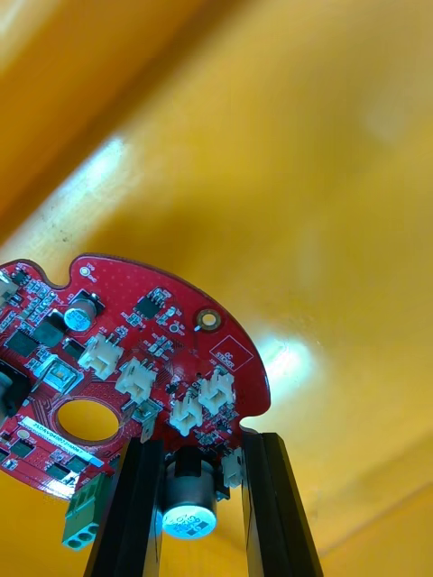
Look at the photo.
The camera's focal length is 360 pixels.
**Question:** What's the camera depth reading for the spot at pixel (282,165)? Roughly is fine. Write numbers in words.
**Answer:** thirteen centimetres

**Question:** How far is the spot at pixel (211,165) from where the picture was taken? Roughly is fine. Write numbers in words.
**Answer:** thirteen centimetres

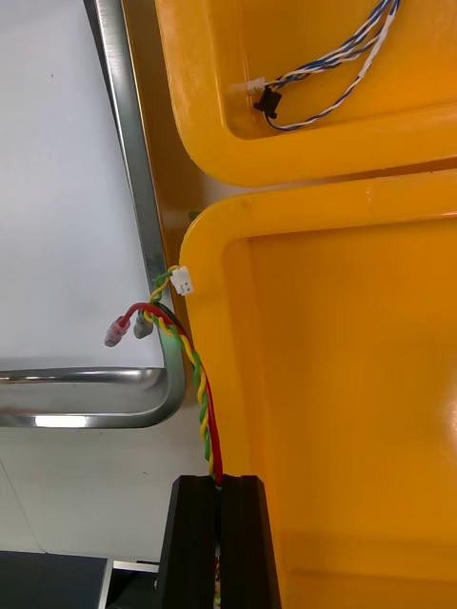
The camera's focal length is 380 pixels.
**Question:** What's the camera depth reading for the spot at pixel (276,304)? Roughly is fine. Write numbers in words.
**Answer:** twenty-one centimetres

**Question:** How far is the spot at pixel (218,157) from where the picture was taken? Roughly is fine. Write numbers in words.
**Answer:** twelve centimetres

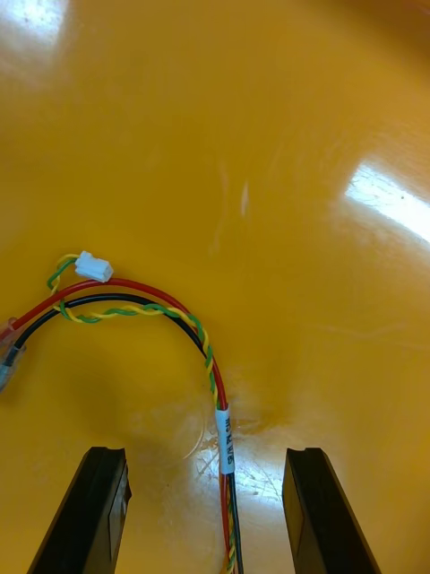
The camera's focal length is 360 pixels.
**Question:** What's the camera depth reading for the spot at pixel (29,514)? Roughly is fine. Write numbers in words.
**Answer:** twelve centimetres

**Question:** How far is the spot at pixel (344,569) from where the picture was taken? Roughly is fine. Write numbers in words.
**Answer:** seven centimetres

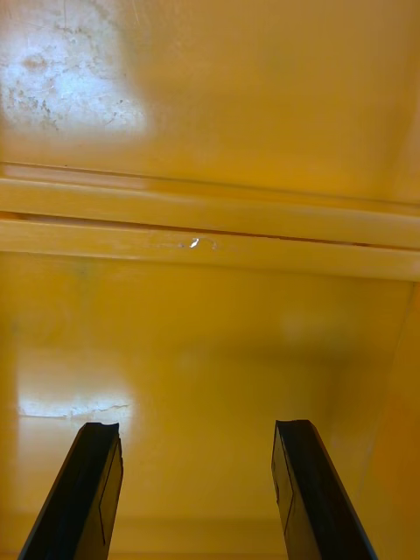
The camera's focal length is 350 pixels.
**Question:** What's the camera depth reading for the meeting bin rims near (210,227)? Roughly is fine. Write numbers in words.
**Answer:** fifteen centimetres

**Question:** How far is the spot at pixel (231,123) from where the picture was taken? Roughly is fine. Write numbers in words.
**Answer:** twenty centimetres

